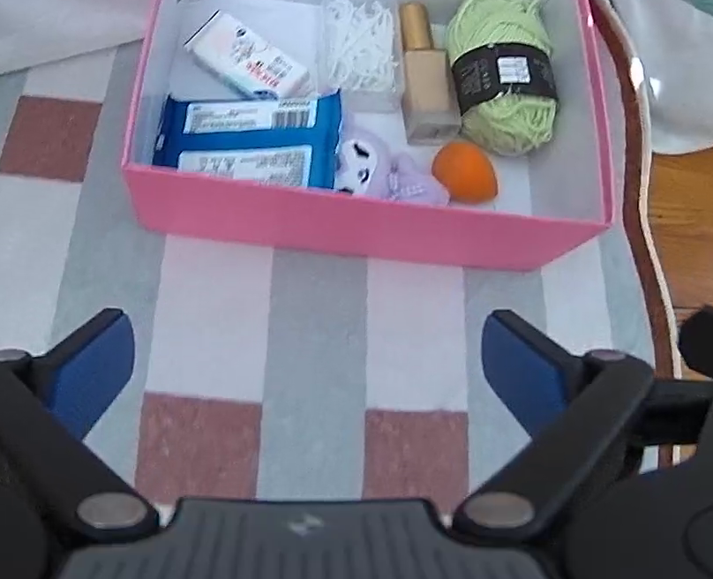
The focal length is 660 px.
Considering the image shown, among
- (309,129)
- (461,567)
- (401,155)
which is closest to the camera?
(461,567)

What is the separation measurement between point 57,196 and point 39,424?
37.5 cm

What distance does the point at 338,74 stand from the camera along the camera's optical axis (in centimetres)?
44.5

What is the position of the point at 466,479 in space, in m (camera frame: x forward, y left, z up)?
(0.406, -0.070, -0.123)

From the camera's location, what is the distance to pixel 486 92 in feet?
1.380

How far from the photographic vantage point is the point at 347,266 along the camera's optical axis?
17.27 inches

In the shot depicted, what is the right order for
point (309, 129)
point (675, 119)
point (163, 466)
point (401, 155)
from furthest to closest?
point (675, 119) > point (401, 155) > point (309, 129) > point (163, 466)

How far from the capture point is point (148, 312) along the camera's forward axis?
0.397 metres

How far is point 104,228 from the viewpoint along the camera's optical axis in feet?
1.340

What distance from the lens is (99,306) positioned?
1.280 feet

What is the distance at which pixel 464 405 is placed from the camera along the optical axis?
0.423 m

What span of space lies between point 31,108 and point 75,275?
0.138 m

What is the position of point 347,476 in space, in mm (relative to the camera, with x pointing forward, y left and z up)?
(391, 4, -114)

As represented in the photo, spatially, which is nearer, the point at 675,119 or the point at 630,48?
the point at 630,48

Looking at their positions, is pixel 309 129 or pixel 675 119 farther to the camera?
pixel 675 119

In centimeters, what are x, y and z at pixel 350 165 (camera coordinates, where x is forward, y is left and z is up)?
(41.5, 0.3, 7.9)

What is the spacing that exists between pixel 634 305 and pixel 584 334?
0.182ft

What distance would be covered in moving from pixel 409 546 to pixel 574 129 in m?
0.406

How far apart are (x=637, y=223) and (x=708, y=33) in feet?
0.534

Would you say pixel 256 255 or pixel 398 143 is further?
pixel 398 143

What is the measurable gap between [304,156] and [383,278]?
0.099m

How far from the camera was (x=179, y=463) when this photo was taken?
37.0 cm

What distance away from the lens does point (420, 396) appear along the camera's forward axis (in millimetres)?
418
